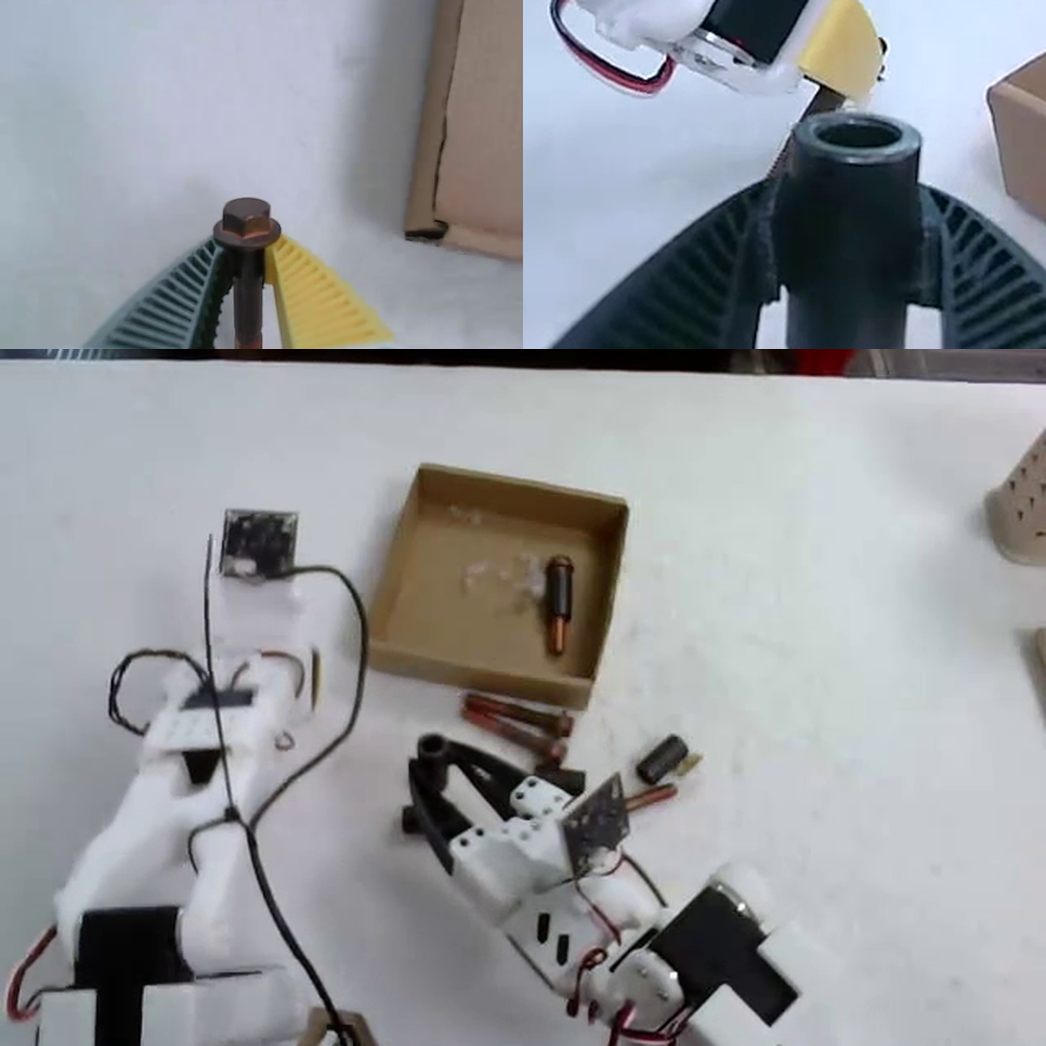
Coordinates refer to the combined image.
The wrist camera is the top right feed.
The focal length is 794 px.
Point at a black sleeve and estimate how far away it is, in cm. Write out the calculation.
Location: (849, 261)
Endpoints: (774, 244), (923, 244)
Apparent span = 923 - 774 = 149 px
True span: about 2.2 cm
Depth = focal length * true span / apparent span = 794 * 2.2 / 149 = 11.7 cm
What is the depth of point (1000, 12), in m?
0.386
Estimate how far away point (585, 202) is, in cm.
31.4
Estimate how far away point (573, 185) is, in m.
0.327
